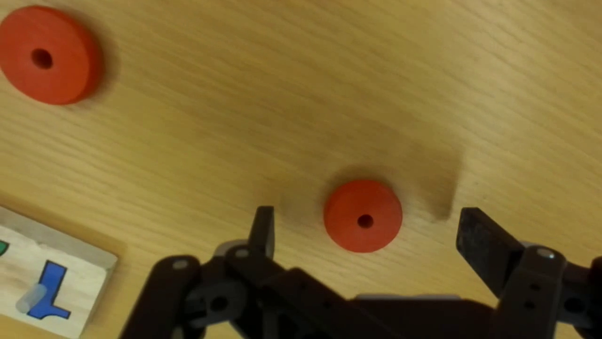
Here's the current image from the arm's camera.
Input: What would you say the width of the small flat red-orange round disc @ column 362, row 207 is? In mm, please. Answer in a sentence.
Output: A grasp on the small flat red-orange round disc @ column 362, row 207 requires a jaw opening of about 37 millimetres.
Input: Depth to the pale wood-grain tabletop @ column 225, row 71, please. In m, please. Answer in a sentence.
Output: Measured from the camera, the pale wood-grain tabletop @ column 225, row 71 is 0.14 metres away.
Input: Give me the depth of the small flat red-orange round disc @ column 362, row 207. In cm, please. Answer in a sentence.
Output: From the lens, the small flat red-orange round disc @ column 362, row 207 is about 16 centimetres away.
